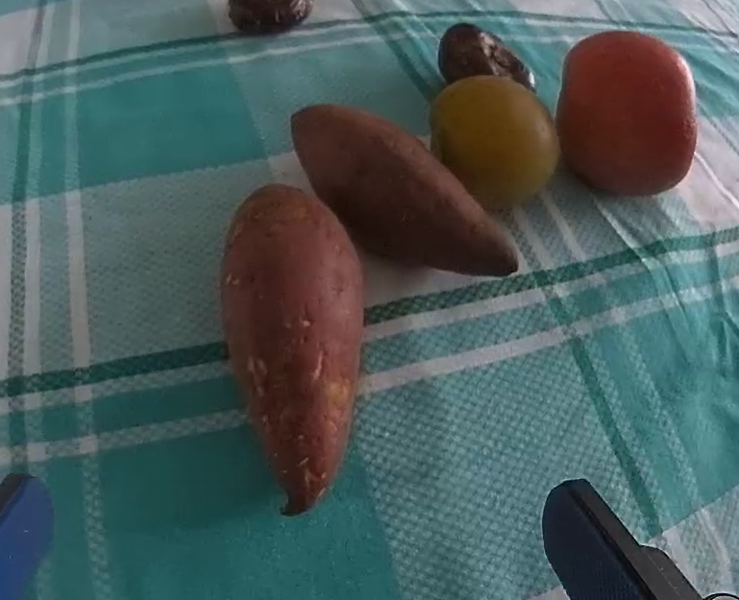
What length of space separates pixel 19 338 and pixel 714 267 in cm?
27.3

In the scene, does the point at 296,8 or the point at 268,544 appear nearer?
the point at 268,544

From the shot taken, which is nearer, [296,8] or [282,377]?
[282,377]

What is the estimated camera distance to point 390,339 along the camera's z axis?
7.28 inches

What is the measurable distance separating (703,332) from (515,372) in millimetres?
88

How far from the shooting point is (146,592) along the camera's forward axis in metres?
0.133

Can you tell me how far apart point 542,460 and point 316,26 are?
0.776ft

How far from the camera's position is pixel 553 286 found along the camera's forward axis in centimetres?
20.7

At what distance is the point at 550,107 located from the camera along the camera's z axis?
0.271m

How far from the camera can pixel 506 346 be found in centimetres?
19.0

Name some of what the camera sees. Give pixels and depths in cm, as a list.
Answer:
- yellow-green fruit (492,141): 19.3 cm
- sweet potato (293,337): 14.7 cm
- dark fruit (480,52): 24.2 cm
- red apple (626,111): 20.0 cm

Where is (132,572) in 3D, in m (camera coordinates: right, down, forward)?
(-0.061, 0.072, 0.136)

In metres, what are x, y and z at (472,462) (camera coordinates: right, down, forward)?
(0.030, 0.046, 0.165)

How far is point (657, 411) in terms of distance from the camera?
18.4cm

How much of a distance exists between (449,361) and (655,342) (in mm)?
82

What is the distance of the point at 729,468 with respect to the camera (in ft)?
0.573

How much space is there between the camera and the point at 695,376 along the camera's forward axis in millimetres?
194

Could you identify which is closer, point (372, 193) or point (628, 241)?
point (372, 193)
